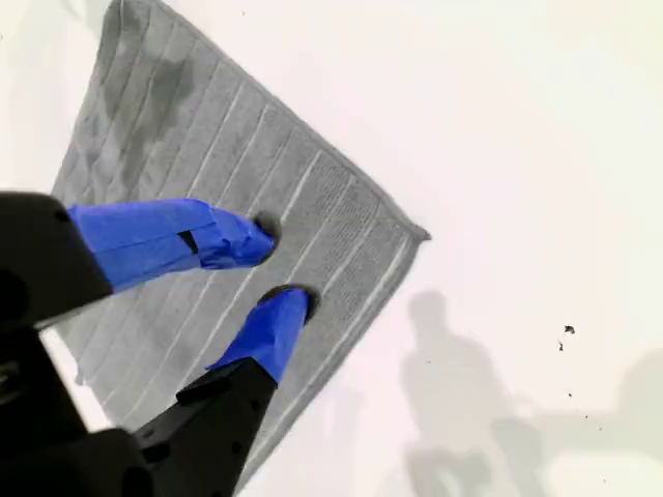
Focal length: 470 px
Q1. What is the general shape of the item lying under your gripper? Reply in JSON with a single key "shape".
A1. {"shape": "rectangular"}

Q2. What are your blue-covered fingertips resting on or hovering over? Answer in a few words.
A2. A grey striped cloth

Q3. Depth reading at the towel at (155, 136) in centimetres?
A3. 32.5

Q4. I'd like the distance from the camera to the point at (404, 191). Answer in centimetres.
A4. 24.1

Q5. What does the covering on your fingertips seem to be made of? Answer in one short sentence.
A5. It seems to be made of blue tape.

